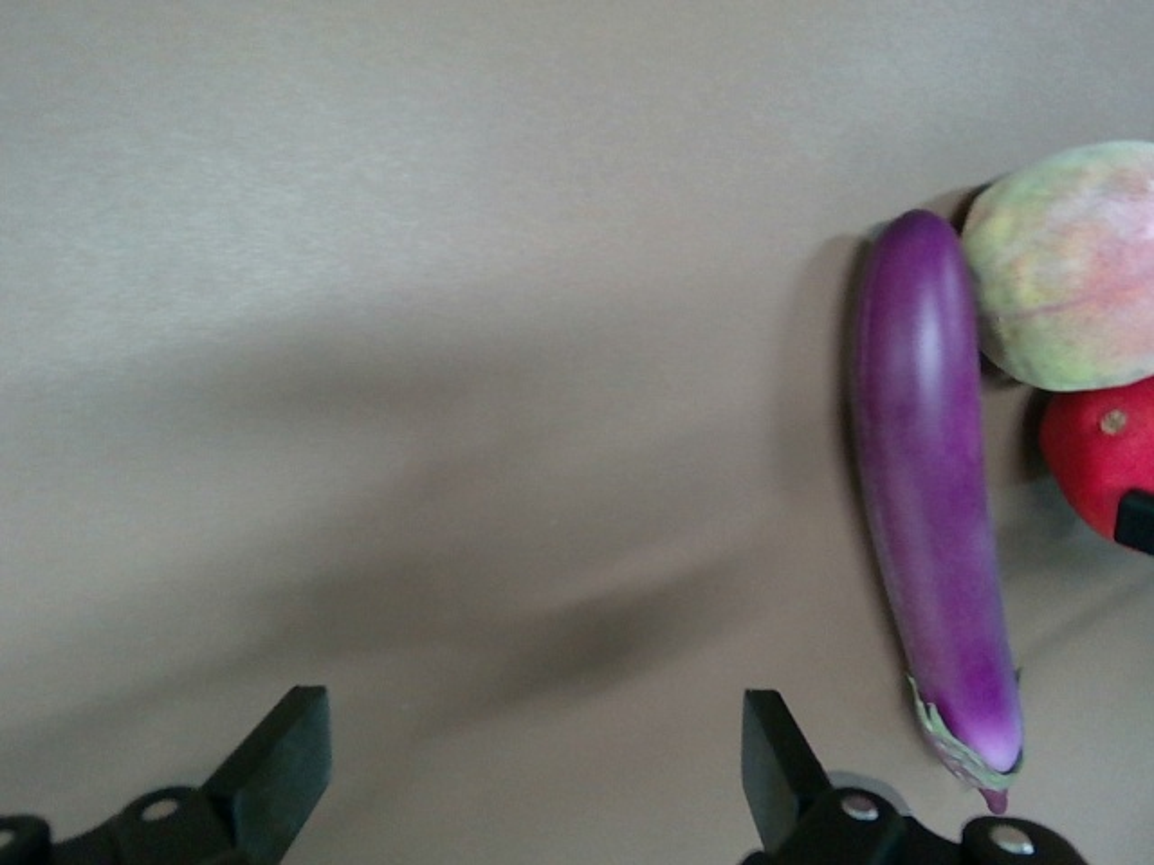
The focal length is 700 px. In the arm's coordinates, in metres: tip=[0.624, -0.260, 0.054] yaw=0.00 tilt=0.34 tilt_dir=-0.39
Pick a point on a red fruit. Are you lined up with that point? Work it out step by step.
Red fruit: at (1095, 431)
Spot straight below the gripper: (490, 602)
Gap right in the image ≈ 0.210 m
Gap up in the image ≈ 0.042 m
Image right, in the arm's axes = (cos(yaw), sin(yaw)) = (cos(0.00), sin(0.00)) = (1.000, 0.000)
Image up, in the arm's axes = (-sin(yaw), cos(yaw)) = (0.000, 1.000)
Move = gap right · image right + gap up · image up = 0.210 · (1.000, 0.000) + 0.042 · (0.000, 1.000) = (0.210, 0.042) m
New position = tip + move = (0.624, -0.260) + (0.210, 0.042) = (0.834, -0.218) m
Length of the move = √(0.210² + 0.042²) = 0.214 m
Lined up (within 0.02 m)? 0.214 ≥ 0.02, so no
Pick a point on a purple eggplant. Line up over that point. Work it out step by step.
Purple eggplant: at (915, 352)
Spot straight below the gripper: (490, 602)
Gap right in the image ≈ 0.133 m
Gap up in the image ≈ 0.073 m
Image right, in the arm's axes = (cos(yaw), sin(yaw)) = (cos(0.00), sin(0.00)) = (1.000, 0.000)
Image up, in the arm's axes = (-sin(yaw), cos(yaw)) = (0.000, 1.000)
Move = gap right · image right + gap up · image up = 0.133 · (1.000, 0.000) + 0.073 · (0.000, 1.000) = (0.133, 0.073) m
New position = tip + move = (0.624, -0.260) + (0.133, 0.073) = (0.757, -0.187) m
Length of the move = √(0.133² + 0.073²) = 0.152 m
Lined up before the move (within 0.02 m)? 0.152 ≥ 0.02, so no
